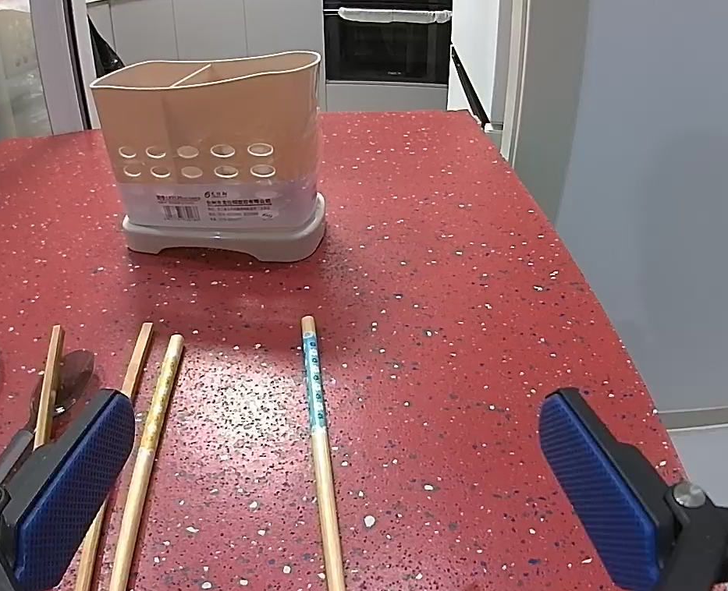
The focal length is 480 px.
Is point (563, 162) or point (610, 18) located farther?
point (563, 162)

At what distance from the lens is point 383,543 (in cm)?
17.4

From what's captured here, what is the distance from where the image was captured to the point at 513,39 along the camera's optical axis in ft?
1.54

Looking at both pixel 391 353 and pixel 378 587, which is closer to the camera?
pixel 378 587

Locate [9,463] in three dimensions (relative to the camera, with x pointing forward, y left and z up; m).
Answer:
(0.174, 0.167, -0.085)

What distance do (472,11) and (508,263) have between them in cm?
72.1

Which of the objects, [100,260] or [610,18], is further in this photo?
[610,18]

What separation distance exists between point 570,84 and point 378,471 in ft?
1.50

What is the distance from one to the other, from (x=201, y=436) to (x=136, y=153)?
0.635 ft

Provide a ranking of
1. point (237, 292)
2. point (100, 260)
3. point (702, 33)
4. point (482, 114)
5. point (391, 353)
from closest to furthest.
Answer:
point (391, 353)
point (237, 292)
point (100, 260)
point (702, 33)
point (482, 114)

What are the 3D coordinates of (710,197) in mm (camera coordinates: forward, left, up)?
(515, -470, 120)

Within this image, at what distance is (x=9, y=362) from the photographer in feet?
0.78

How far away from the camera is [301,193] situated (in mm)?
310

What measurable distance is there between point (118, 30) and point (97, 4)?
7.03 inches

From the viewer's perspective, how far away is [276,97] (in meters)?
0.26

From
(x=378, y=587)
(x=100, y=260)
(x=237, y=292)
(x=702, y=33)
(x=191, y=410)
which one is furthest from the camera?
(x=702, y=33)

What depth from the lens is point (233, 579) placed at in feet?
0.52

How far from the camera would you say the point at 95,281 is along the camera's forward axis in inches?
12.07

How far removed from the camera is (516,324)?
10.89 inches

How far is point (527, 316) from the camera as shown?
0.28 meters

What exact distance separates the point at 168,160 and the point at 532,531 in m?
0.29

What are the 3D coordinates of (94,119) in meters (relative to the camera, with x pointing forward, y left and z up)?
(0.645, 0.431, 0.277)

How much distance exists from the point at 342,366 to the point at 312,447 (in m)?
0.05
